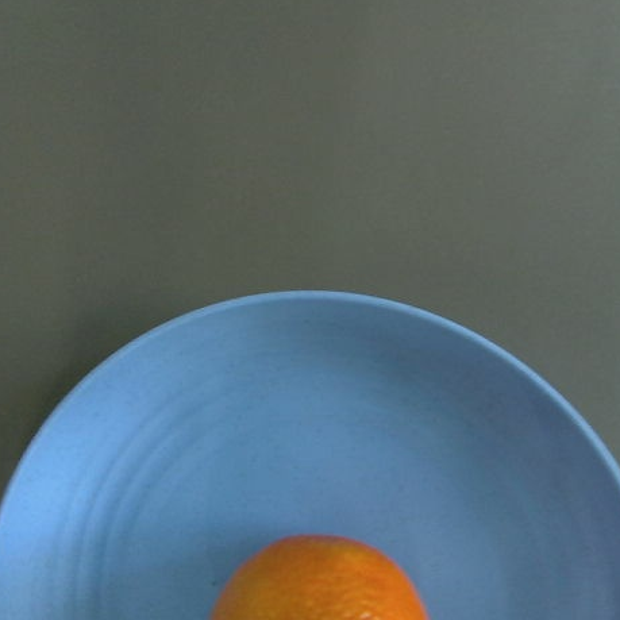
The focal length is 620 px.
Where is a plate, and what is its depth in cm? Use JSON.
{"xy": [262, 418], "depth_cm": 23.0}
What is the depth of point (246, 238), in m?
0.238
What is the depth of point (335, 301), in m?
0.199
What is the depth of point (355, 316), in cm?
20.3
